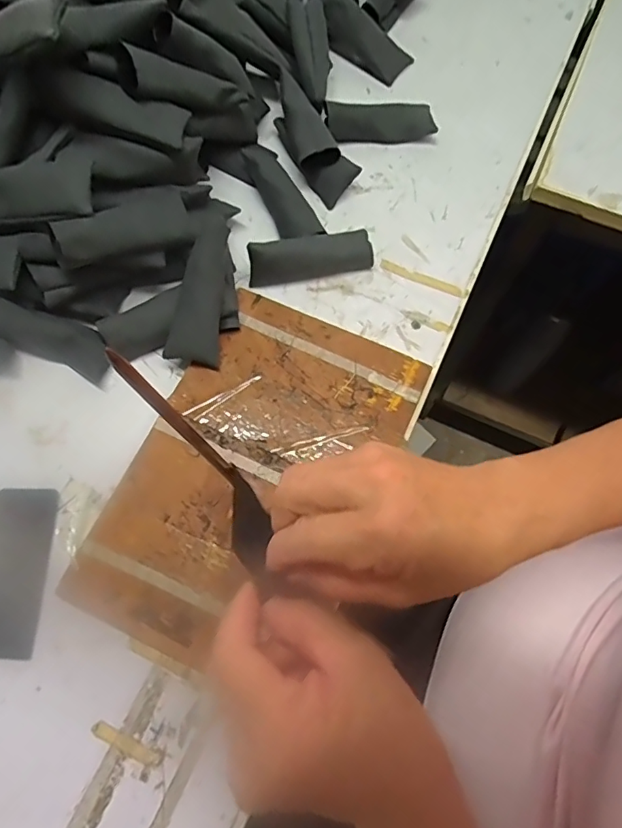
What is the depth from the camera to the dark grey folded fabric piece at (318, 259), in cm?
43.2
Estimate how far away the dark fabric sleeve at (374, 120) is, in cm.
48.3
